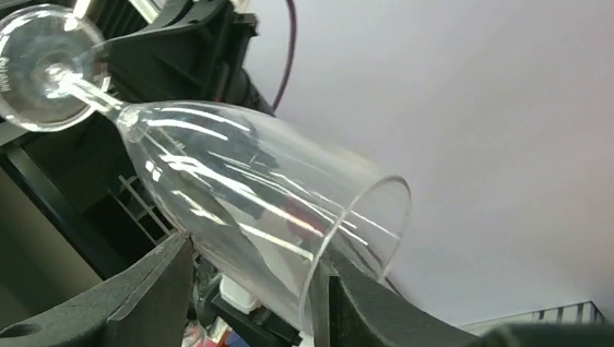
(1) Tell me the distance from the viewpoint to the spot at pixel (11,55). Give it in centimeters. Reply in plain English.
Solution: The spot at pixel (11,55) has a depth from the camera of 24.4 cm.
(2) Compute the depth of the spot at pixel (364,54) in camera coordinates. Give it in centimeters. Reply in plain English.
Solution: Looking through the camera, the spot at pixel (364,54) is about 69.0 cm away.
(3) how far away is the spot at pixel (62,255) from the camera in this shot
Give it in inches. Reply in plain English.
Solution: The spot at pixel (62,255) has a depth from the camera of 149.5 in.
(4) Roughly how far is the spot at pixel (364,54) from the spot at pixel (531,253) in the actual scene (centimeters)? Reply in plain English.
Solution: The vector from the spot at pixel (364,54) to the spot at pixel (531,253) has a length of 39.2 cm.
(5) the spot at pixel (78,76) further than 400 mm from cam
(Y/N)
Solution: N
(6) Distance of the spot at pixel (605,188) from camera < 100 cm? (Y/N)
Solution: Y
